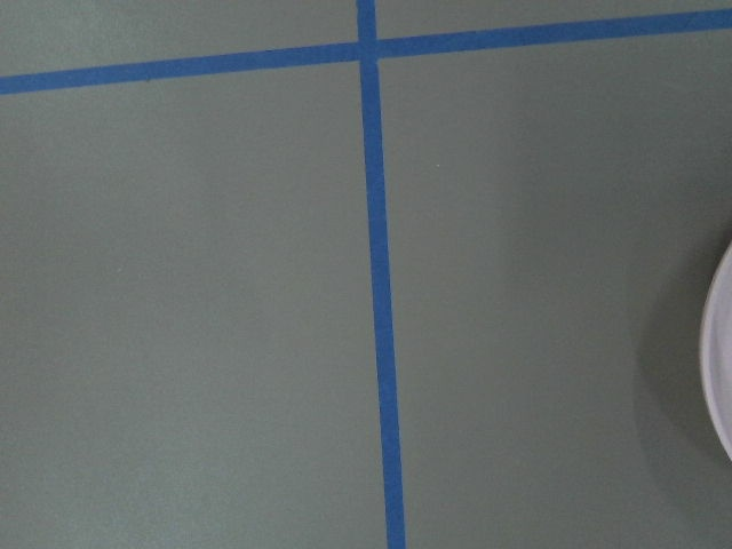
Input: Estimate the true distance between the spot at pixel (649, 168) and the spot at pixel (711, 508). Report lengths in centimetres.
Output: The estimated distance from the spot at pixel (711, 508) to the spot at pixel (649, 168) is 17.9 centimeters.
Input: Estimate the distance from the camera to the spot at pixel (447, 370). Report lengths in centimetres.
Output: The spot at pixel (447, 370) lies at roughly 28.3 centimeters from the camera.
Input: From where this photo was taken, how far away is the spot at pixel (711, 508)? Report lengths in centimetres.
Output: The depth of the spot at pixel (711, 508) is 27.4 centimeters.
